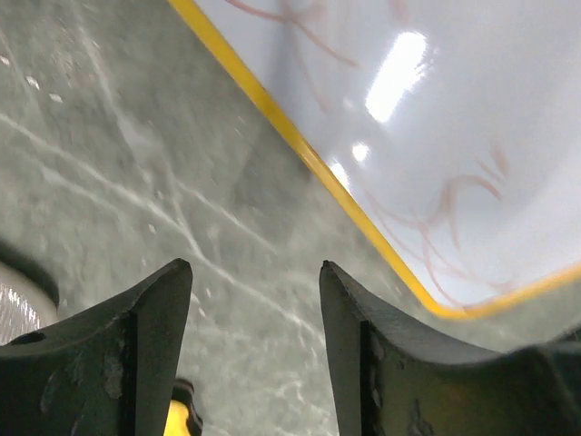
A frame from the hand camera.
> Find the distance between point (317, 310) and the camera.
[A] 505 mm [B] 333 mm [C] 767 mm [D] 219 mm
D
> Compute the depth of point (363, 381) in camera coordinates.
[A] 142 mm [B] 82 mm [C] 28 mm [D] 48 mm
B
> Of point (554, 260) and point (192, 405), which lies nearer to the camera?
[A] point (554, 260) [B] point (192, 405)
A
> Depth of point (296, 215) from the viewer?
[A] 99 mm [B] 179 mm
B
